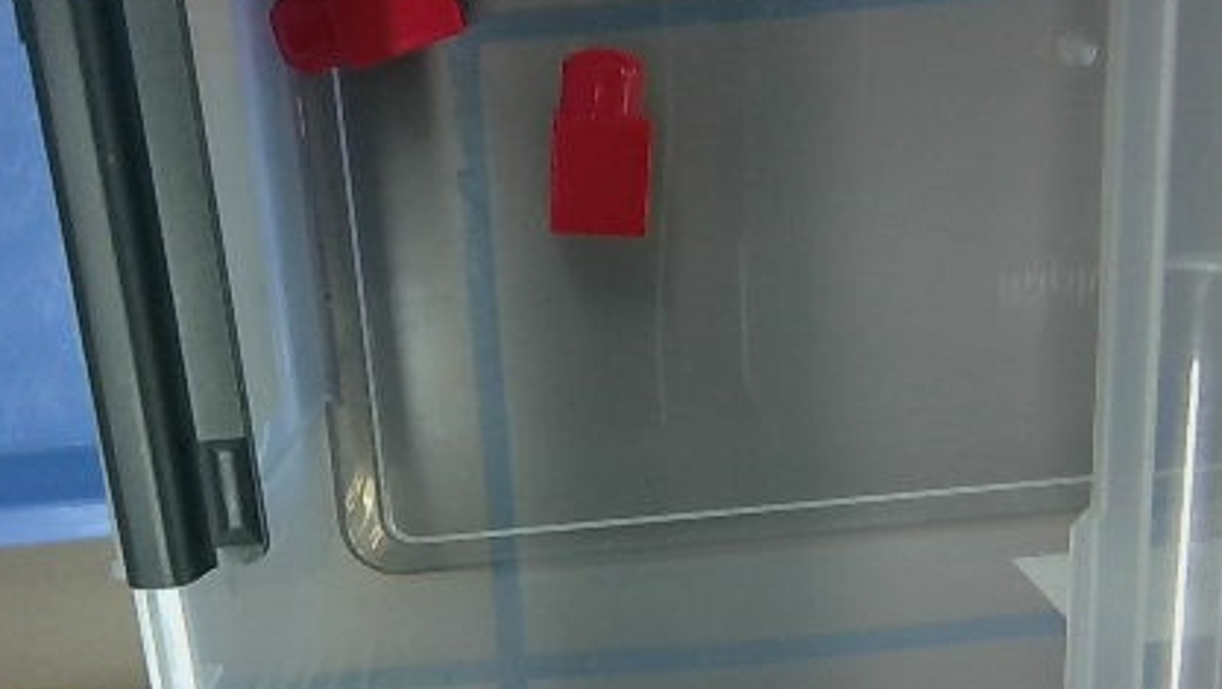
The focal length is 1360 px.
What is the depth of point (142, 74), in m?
0.28
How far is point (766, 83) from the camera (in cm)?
45.5
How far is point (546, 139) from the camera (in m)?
0.46
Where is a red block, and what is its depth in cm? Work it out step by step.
Position in the image: (602, 130)
Edges: (602, 48), (602, 233)
Span in the image = 233 - 48 = 185 px
Real span ≈ 5.7 cm
Depth = focal length · real span / span in the image = 1360 · 5.7 / 185 = 41.9 cm
